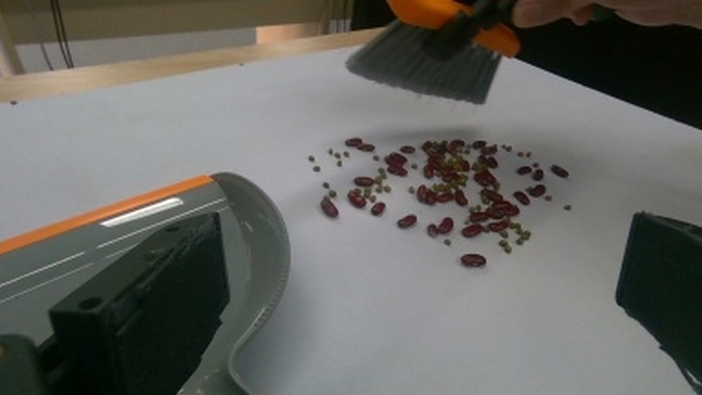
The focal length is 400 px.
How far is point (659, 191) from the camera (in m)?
0.363
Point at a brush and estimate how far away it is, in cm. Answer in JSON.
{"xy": [436, 55], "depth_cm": 29.9}
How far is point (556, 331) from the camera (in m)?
0.220
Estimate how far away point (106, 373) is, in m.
0.057
